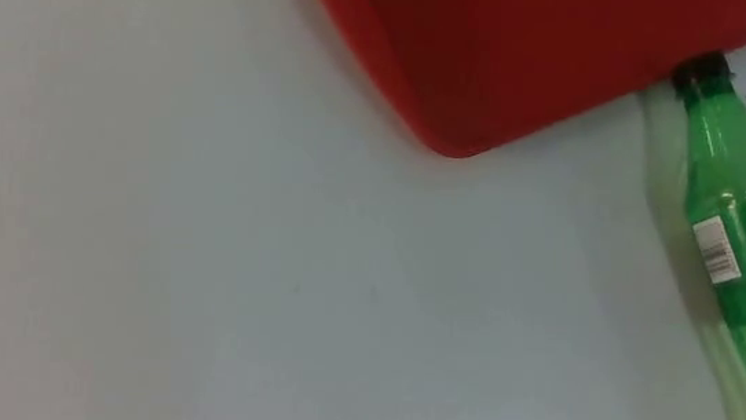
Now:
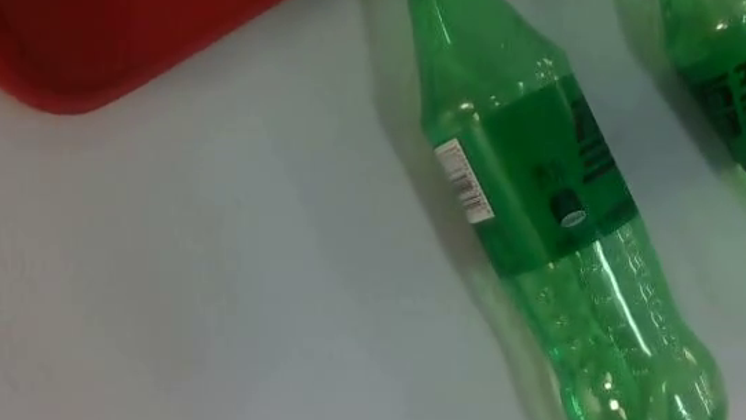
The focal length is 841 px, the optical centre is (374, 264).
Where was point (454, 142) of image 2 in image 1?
[716, 219]
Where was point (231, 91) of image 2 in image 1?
[548, 163]
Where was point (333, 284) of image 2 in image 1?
[601, 312]
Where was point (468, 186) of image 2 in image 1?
[721, 253]
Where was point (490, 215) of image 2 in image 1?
[737, 275]
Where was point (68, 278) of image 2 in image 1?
[427, 267]
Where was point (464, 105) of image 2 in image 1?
[725, 194]
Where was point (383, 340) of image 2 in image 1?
[632, 361]
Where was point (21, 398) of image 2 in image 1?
[386, 341]
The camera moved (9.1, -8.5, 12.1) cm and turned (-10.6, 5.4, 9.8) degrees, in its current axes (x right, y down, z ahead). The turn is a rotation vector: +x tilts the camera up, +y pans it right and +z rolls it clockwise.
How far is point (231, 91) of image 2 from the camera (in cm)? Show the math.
Match in image 1: (548, 163)
Lens distortion: small
Corrected for the turn = (548, 163) rotated by (10.6, -5.4, -9.8) degrees = (439, -20)
Parallax in x = 439 - 231 = 208 px
Pixels from centre = 439 - 374 = 65 px
Depth = (focal length · move right - pixels from centre · move ahead) / parallax = (841 · 9.1 - 65 · 12.1) / 208 = (7653.1 - 786.5) / 208 = 6866.6 / 208 = 33.0 cm
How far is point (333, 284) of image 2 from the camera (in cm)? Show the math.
Match in image 1: (601, 312)
Lens distortion: small
Corrected for the turn = (601, 312) rotated by (10.6, -5.4, -9.8) degrees = (511, 125)
Parallax in x = 511 - 333 = 178 px
Pixels from centre = 511 - 374 = 137 px
Depth = (focal length · move right - pixels from centre · move ahead) / parallax = (841 · 9.1 - 137 · 12.1) / 178 = (7653.1 - 1657.7) / 178 = 5995.4 / 178 = 33.7 cm
